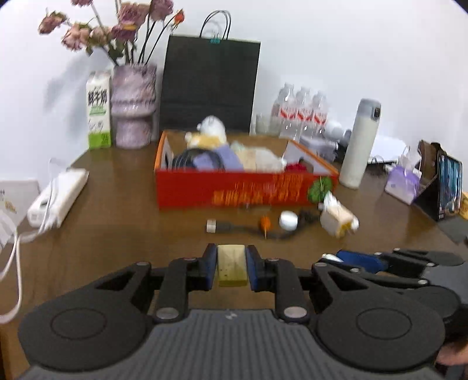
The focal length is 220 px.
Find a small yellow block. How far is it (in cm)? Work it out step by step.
Pixel: (231, 255)
Edge pixels: (230, 244), (233, 286)
Span in pixels = sqrt((233 - 230)^2 + (286 - 244)^2) = 42 px
Physical span: about 2.6 cm
Distance from the camera = focal length * physical span / span in pixels = 220 * 2.6 / 42 = 13.6 cm
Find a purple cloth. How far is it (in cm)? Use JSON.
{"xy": [231, 162], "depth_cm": 43.1}
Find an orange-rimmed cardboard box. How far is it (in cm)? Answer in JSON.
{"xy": [179, 188], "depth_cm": 31.7}
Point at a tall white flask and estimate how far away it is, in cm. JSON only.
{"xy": [368, 116], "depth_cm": 42.2}
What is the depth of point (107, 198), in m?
0.343
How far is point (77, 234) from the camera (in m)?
0.255
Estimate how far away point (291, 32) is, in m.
0.554
